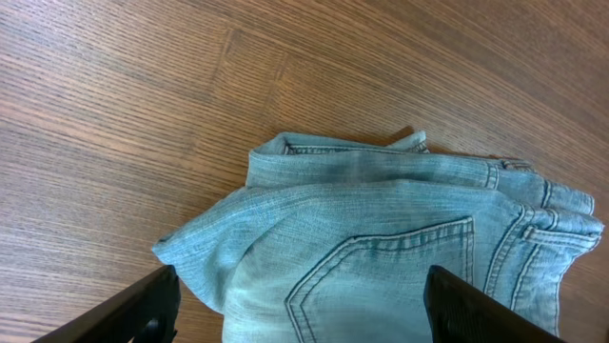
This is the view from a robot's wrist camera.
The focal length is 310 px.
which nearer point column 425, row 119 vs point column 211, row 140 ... point column 211, row 140
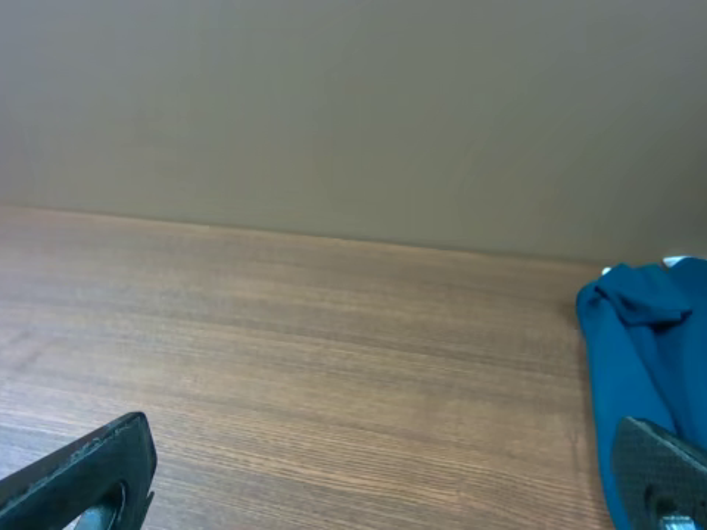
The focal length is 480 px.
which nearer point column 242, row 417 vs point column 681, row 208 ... point column 242, row 417
